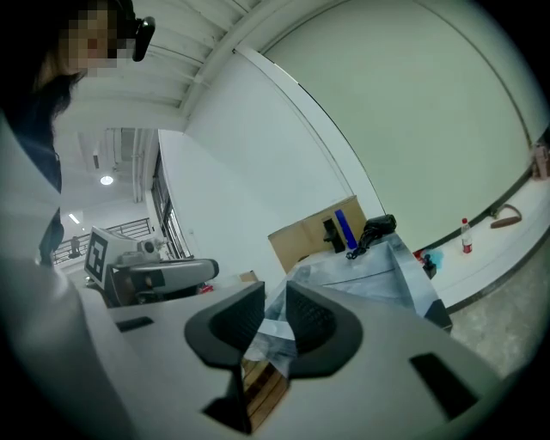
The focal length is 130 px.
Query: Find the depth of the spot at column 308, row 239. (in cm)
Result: 70.7 centimetres
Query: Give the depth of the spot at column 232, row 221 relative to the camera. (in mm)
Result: 1066 millimetres
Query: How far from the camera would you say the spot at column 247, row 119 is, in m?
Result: 0.780 metres
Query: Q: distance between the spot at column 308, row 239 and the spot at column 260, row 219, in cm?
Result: 36.2 centimetres
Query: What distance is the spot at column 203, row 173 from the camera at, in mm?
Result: 1170 millimetres
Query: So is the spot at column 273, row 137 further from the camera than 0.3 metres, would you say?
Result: yes
